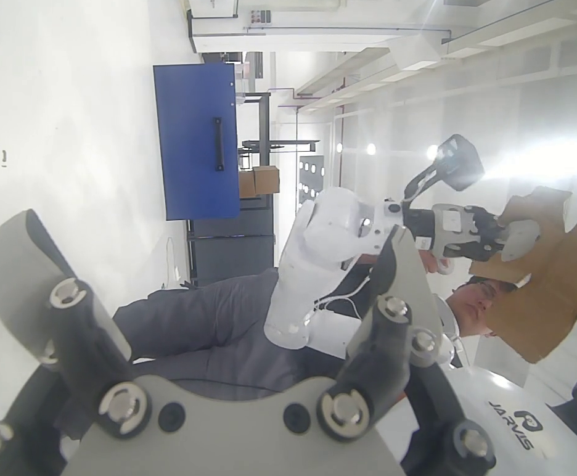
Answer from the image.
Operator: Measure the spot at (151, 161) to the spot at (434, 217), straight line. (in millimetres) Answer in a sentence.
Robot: The spot at (151, 161) and the spot at (434, 217) sit about 525 millimeters from each other.
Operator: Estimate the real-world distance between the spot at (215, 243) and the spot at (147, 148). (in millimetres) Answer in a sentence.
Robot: The vector from the spot at (215, 243) to the spot at (147, 148) has a length of 4412 millimeters.
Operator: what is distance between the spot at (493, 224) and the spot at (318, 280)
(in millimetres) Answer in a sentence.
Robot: distance from the spot at (493, 224) to the spot at (318, 280) is roughly 246 millimeters
